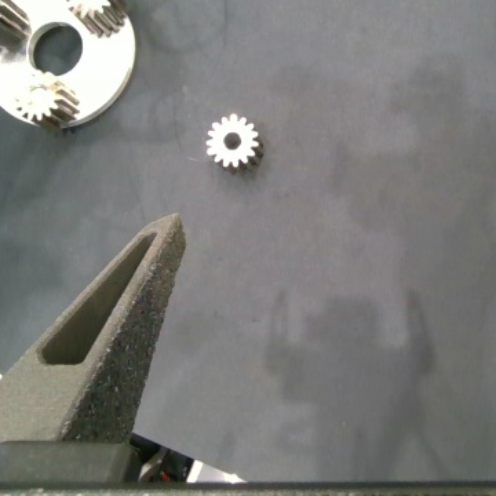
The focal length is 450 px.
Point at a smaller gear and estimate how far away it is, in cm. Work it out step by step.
Location: (47, 104)
Endpoints: (27, 86), (68, 123)
Span in the image = sqrt((68 - 27)^2 + (123 - 86)^2) = 55 px
True span ≈ 4.5 cm
Depth = focal length * true span / span in the image = 450 * 4.5 / 55 = 36.8 cm
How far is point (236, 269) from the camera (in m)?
0.374
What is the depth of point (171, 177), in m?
0.383
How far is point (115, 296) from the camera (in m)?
0.096
